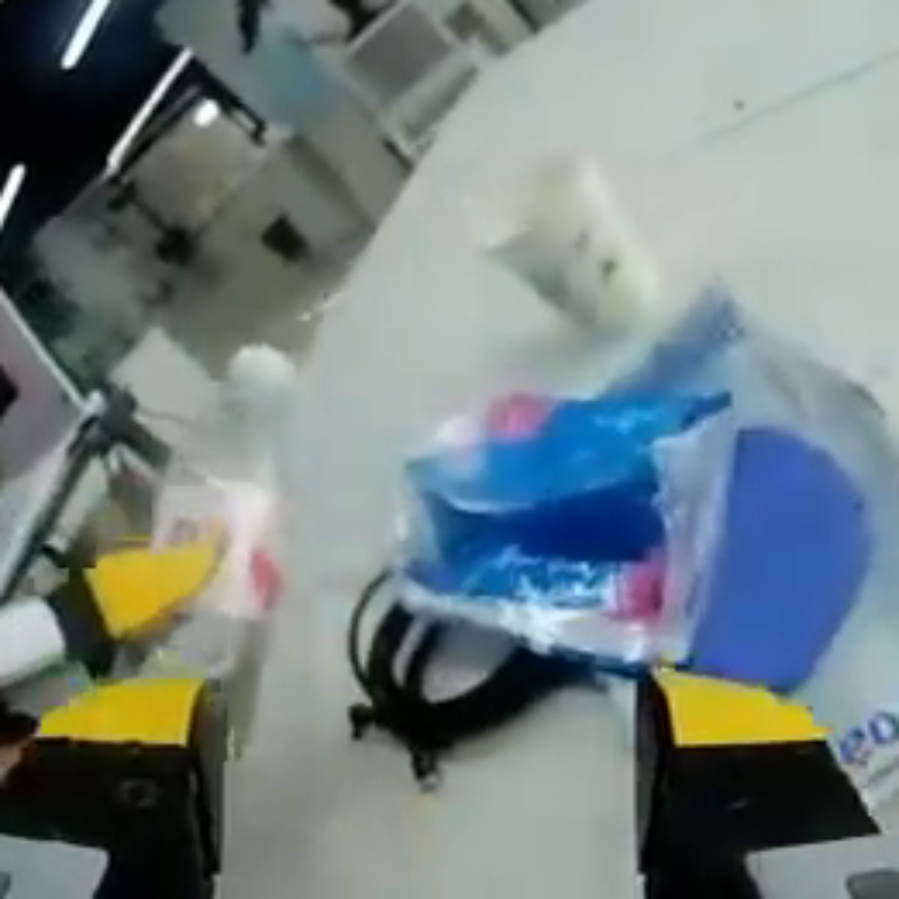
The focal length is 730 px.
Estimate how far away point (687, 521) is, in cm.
21.4
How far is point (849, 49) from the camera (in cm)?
37.8
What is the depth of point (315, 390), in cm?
67.3
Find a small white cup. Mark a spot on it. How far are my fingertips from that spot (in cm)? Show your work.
Where the fingertips would meet: pixel (476, 649), depth ≈ 12.8 cm
Small white cup: pixel (573, 235), depth ≈ 34.3 cm
Ahead = object depth - fingertip depth = 34.3 - 12.8 = 21.5 cm
Right of the fingertips ≈ 6.4 cm
Down from the fingertips ≈ -11.1 cm
Total distance = √(ahead² + right² + down²) = √(21.5² + 6.4² + (-11.1)²) = 25.0 cm
